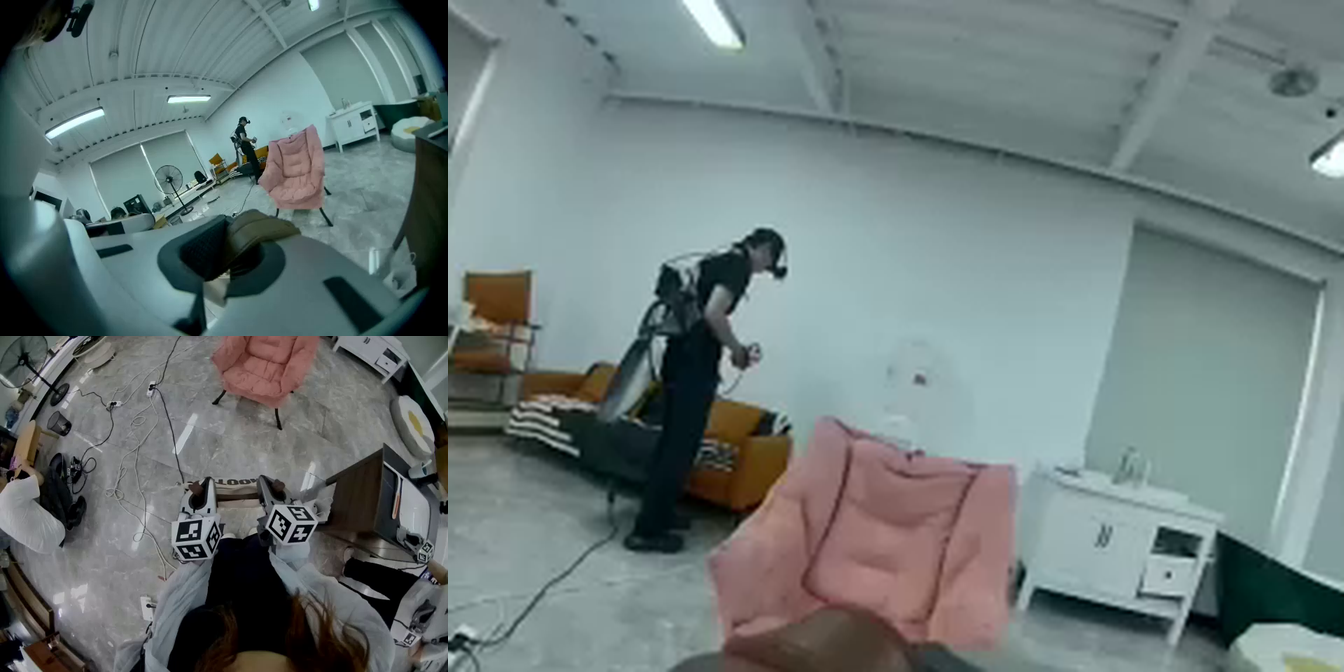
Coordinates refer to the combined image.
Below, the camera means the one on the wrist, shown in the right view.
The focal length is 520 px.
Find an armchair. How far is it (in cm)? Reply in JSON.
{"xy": [882, 538], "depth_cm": 141.8}
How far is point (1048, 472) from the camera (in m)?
2.862
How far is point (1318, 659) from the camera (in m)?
1.923
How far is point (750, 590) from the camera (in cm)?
99.1
